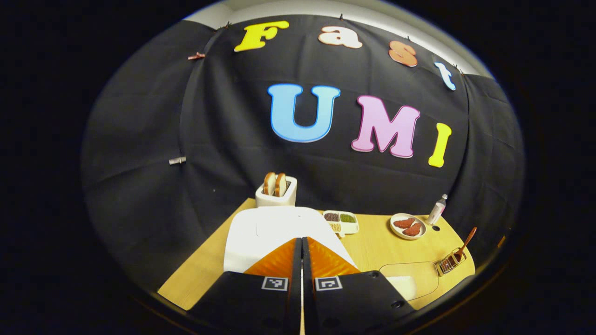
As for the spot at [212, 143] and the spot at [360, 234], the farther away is the spot at [212, 143].
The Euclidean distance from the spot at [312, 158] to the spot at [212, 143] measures 53.8 centimeters.
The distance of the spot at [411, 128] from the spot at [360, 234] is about 62.4 centimeters.
